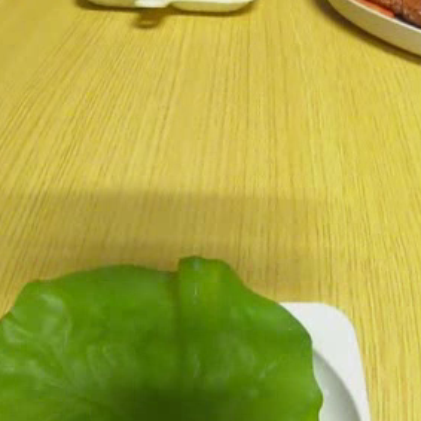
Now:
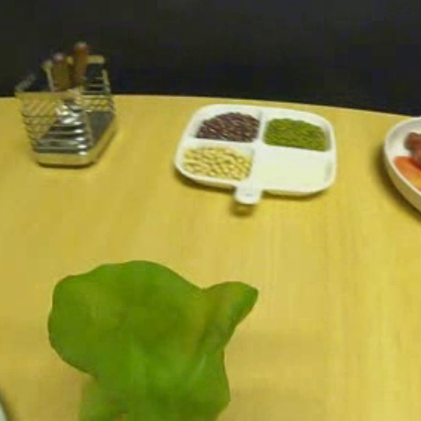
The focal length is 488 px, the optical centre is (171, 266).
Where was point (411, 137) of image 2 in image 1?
out of view
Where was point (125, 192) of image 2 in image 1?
[17, 20]
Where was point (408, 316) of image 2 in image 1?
[357, 125]
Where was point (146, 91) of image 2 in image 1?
out of view
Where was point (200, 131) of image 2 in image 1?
out of view
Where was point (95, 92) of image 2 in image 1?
out of view
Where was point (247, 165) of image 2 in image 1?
out of view
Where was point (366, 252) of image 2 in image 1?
[300, 64]
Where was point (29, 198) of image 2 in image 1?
out of view
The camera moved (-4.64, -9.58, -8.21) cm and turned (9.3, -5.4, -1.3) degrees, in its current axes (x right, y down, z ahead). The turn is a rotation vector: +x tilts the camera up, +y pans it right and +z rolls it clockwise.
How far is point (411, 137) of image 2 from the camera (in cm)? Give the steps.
Same point in image 1: out of view, so can't triangulate
Depth by eye: about 48.0 cm
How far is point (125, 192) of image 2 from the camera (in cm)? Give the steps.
Same point in image 1: (17, 20)
Lens distortion: too large to triangulate
Depth by eye: about 48.3 cm
